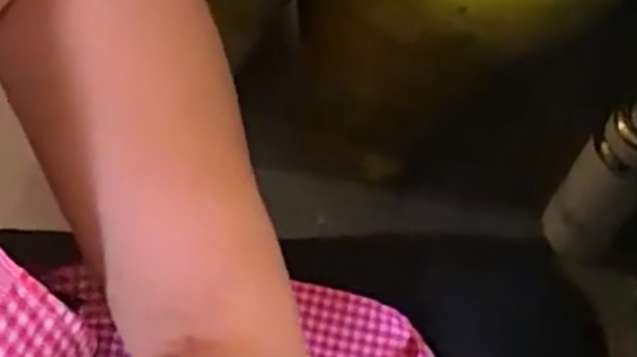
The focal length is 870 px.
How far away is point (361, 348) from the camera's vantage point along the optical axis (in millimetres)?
427

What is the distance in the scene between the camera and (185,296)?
272mm

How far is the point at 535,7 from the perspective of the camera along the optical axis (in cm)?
72.3

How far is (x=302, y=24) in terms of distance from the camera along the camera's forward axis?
3.126ft

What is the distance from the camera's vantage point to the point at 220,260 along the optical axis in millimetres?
277

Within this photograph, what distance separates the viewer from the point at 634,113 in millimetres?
775

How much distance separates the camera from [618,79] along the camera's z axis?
0.977 meters

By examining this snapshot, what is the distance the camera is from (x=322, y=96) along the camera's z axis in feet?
3.134

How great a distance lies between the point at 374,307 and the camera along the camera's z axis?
16.51 inches

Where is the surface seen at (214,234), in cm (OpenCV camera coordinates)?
(-3.3, 1.7, 28.3)
